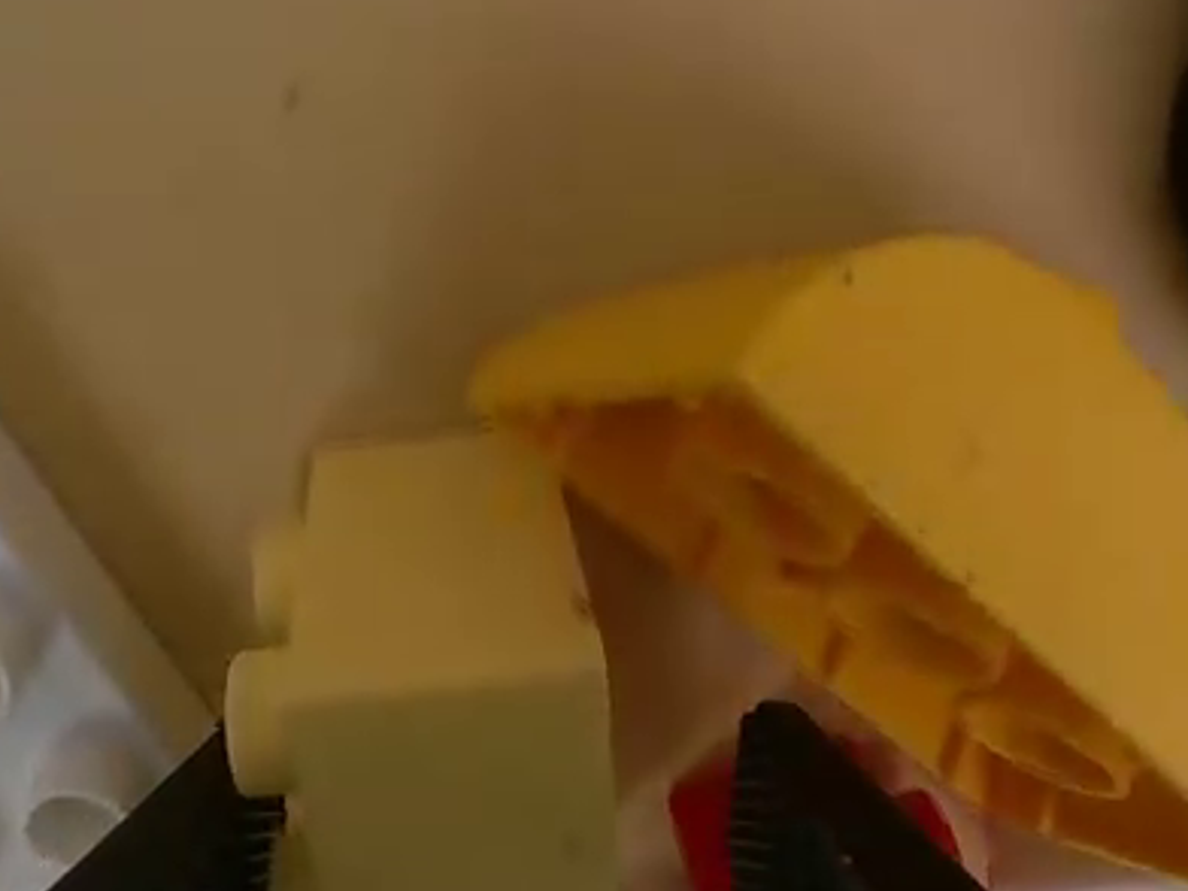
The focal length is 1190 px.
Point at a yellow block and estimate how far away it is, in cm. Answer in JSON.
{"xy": [425, 716], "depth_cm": 6.9}
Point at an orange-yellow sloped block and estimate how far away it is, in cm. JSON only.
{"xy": [901, 447], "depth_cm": 6.8}
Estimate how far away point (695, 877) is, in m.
0.110
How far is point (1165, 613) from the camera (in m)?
0.077
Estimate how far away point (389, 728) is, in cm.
6.9
